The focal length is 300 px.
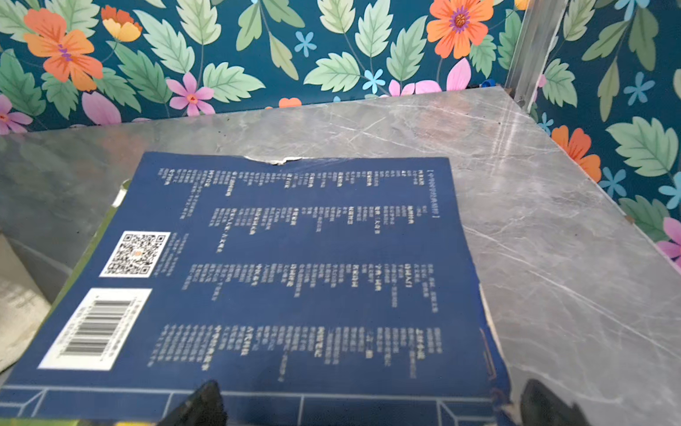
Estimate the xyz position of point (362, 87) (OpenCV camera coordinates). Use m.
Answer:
(0.032, -0.155, 0.404)

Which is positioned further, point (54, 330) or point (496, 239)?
point (496, 239)

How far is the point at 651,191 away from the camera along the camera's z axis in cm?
25.3

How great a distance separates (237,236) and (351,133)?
224mm

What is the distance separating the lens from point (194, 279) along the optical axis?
145 mm

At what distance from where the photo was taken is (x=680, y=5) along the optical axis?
22.5 centimetres

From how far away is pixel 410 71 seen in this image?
0.392 m

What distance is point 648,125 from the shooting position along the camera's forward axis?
0.254m

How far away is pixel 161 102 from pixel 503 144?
0.425m

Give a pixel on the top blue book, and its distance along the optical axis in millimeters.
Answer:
(292, 280), 139 millimeters

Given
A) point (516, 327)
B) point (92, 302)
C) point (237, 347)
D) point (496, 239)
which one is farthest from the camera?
point (496, 239)

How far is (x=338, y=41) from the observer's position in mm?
368

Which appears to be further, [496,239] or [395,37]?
[395,37]

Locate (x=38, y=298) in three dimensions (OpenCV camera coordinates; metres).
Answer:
(-0.199, 0.054, 0.212)

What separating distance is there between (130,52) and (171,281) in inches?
13.64

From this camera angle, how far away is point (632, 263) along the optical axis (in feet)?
0.678

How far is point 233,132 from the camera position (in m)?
0.375

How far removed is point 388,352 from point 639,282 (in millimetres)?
212
